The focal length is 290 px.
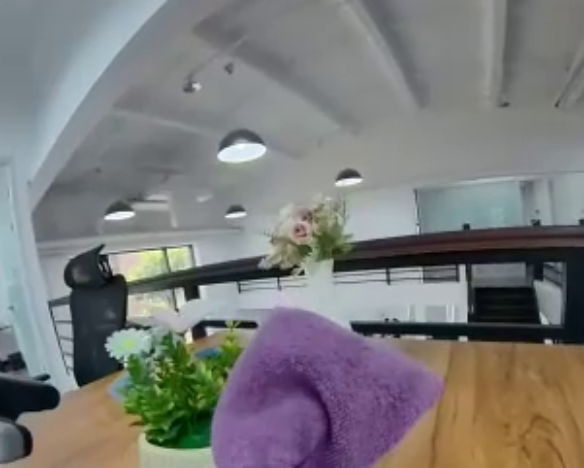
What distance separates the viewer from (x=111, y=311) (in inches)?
40.03

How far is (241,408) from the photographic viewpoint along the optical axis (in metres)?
0.090

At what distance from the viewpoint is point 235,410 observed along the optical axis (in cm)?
9.0

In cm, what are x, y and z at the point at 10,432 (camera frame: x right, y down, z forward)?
(-17.8, 11.1, 10.4)

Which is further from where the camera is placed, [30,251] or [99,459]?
[30,251]

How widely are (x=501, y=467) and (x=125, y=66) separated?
6.812ft

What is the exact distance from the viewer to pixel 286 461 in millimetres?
78

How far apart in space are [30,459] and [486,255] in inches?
38.44

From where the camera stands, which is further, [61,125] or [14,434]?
[61,125]

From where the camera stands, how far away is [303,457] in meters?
0.081

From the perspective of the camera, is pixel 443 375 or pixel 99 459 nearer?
pixel 99 459

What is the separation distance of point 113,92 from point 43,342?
2.307 m

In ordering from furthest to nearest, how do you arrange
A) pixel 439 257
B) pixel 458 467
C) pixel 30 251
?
pixel 30 251, pixel 439 257, pixel 458 467

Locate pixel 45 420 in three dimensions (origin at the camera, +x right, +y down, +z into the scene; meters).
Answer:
(-0.476, 0.326, 0.363)

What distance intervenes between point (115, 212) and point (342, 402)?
18.725 ft

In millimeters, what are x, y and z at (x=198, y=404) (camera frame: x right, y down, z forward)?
(-82, 148, 218)

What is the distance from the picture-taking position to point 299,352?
0.326 ft

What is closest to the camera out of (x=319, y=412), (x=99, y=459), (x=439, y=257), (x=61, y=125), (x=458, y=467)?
(x=319, y=412)

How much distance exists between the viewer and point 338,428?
0.295ft

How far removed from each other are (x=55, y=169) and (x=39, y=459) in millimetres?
2904

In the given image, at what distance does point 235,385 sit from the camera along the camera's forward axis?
9.6 cm

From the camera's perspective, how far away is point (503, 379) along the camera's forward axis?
15.04 inches

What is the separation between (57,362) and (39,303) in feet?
2.015
